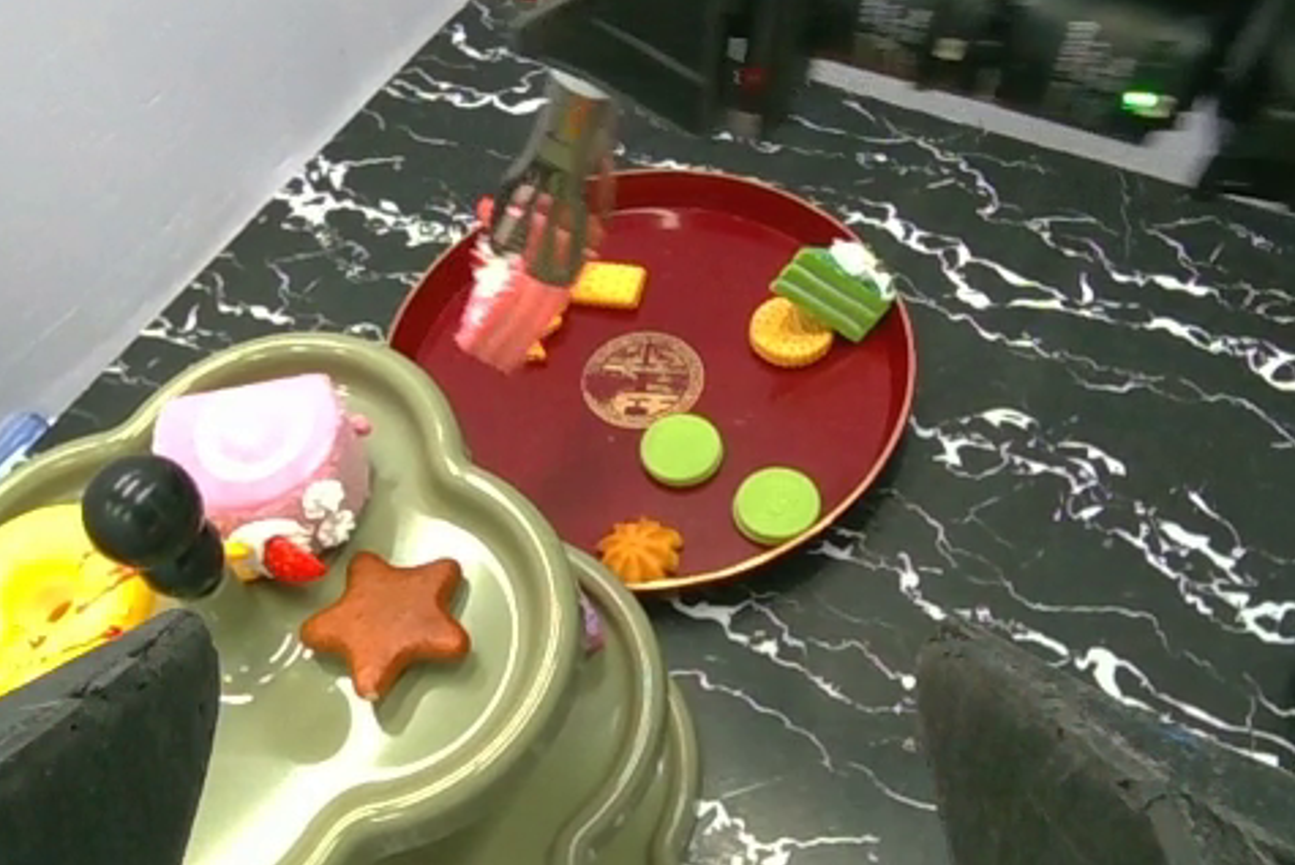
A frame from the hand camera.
To set a block down between the green disc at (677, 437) and the pink cake slice at (260, 437) in the image, which side of the pink cake slice at (260, 437) should it go on, left or right?
=> Right
Suppose a sheet of paper hides the photo's right half. Would most of the pink cake slice at (260, 437) be hidden?
=> No
Considering only the green cake slice at (830, 285) and the pink cake slice at (260, 437), is the pink cake slice at (260, 437) in the foreground or the background?
=> The foreground
In a NumPy image array indexed as img[row, col] with row 0 at the top, is the row index of the green disc larger than that of the green cake slice at (830, 285)?
=> Yes
Is the sign of range_to(the green cake slice at (830, 285)) minus range_to(the pink cake slice at (260, 437)) positive or negative?
=> Positive
